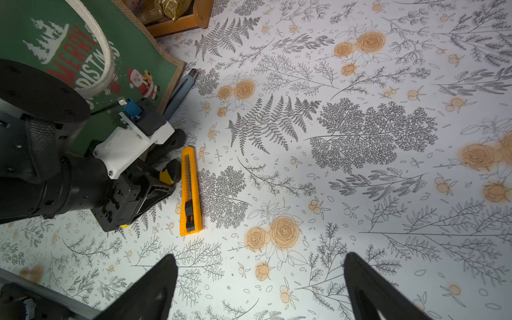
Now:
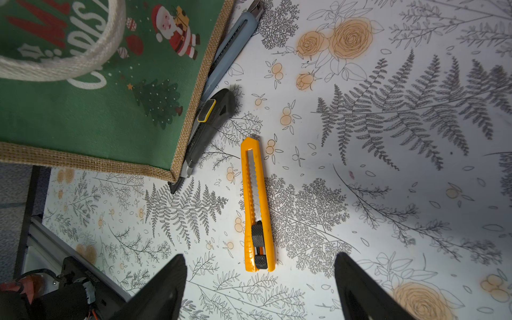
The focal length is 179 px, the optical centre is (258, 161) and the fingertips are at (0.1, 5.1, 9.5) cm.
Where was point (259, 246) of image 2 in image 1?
[188, 215]
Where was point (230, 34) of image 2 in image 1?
[178, 86]
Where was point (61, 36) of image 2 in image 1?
[73, 80]
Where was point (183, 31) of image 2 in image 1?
[148, 83]
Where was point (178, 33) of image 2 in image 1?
[144, 84]
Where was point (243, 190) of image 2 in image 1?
[182, 182]
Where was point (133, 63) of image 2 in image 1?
[113, 98]
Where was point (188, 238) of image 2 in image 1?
[138, 229]
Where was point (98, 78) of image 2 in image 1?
[89, 104]
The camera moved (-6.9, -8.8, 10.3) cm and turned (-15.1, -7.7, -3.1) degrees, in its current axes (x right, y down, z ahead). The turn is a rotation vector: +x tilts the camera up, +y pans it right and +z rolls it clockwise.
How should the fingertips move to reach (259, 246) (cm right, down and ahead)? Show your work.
In image 1: (188, 215)
Lens distortion: small
With the camera's turn undone = (188, 215) rotated by (15.1, 7.7, 3.1) degrees = (215, 162)
Disparity in y = 162 - 246 = -84 px
Pixels from centre = 162 - 161 = 1 px
Depth = (focal length * move down - pixels from centre * move ahead) / disparity = (179 * (-8.8) - 1 * 10.3) / (-84) = (-1575.2 - 10.3) / (-84) = -1585.5 / (-84) = 18.9 cm
Right of the camera ≈ 0.1 cm
Down from the camera ≈ 8.4 cm
Offset = (right, down, depth) - fingertips = (0.1, 8.4, 18.9) - (0.1, 5.1, 9.5) = (0.0, 3.3, 9.4) cm
Between the fingers? no
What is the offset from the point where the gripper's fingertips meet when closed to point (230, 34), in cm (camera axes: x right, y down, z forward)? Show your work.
In image 1: (178, 86)
Lens distortion: small
With the camera's turn undone = (178, 86) rotated by (15.1, 7.7, 3.1) degrees = (201, 24)
Disparity in x = 201 - 230 = -29 px
Pixels from centre = 201 - 258 = -57 px
Depth = (focal length * move right - pixels from centre * move ahead) / disparity = (179 * (-6.9) - (-57) * 10.3) / (-29) = (-1235.1 - (-587.1)) / (-29) = -648 / (-29) = 22.3 cm
Right of the camera ≈ -3.5 cm
Down from the camera ≈ -14.8 cm
Offset = (right, down, depth) - fingertips = (-3.5, -14.8, 22.3) - (0.1, 5.1, 9.5) = (-3.6, -19.9, 12.8) cm
Between the fingers? no
